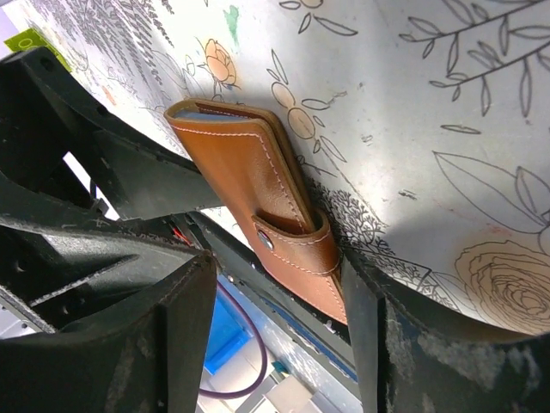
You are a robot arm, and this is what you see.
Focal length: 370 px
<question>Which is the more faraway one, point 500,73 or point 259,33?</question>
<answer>point 259,33</answer>
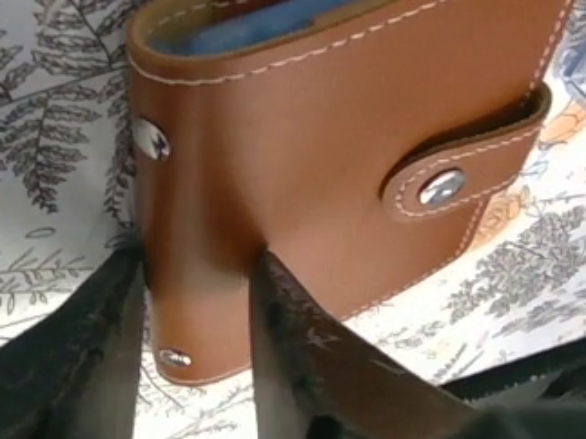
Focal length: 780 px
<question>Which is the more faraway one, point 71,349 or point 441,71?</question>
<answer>point 441,71</answer>
